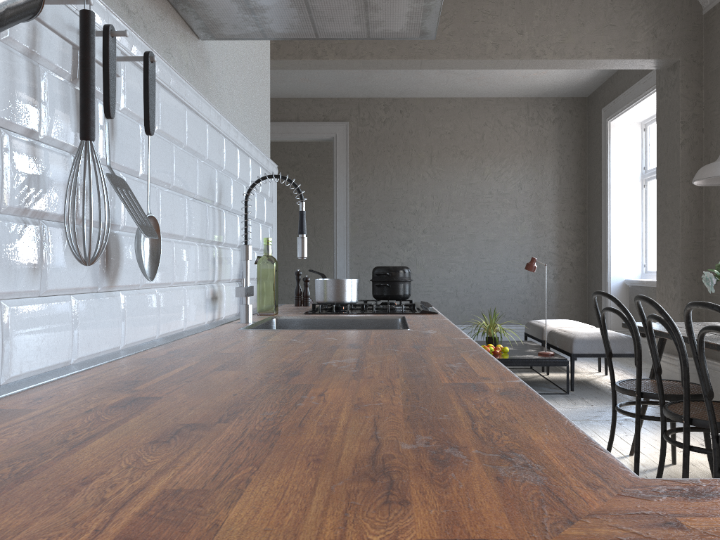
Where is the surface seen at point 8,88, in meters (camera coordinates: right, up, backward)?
(-0.53, 0.25, -0.87)

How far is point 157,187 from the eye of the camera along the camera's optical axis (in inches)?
56.8

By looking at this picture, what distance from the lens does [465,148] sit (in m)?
8.23

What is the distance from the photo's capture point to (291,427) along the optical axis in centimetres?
64

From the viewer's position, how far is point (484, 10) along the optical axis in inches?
204

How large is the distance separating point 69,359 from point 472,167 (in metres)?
7.54

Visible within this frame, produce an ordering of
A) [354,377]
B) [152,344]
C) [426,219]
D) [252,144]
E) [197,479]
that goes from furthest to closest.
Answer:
[426,219]
[252,144]
[152,344]
[354,377]
[197,479]

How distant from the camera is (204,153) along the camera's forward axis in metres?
1.80

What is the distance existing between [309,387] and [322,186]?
390 inches

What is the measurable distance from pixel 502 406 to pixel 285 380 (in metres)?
0.33

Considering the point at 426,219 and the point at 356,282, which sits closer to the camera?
the point at 356,282

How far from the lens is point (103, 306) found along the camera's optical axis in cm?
115

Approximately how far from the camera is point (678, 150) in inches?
205

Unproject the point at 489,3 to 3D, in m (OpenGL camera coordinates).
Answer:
(0.86, 2.22, -5.19)

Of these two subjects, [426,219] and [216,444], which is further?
[426,219]

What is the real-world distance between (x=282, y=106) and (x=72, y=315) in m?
7.58

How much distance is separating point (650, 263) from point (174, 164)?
22.2 feet

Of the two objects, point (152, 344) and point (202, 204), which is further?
point (202, 204)

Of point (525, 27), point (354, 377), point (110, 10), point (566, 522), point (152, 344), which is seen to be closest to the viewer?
point (566, 522)

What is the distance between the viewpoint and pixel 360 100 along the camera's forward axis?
8.24 m

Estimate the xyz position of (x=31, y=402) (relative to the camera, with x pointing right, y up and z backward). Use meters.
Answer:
(-0.44, -0.16, -0.77)

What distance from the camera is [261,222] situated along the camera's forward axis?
104 inches

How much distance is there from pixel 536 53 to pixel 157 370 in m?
4.90
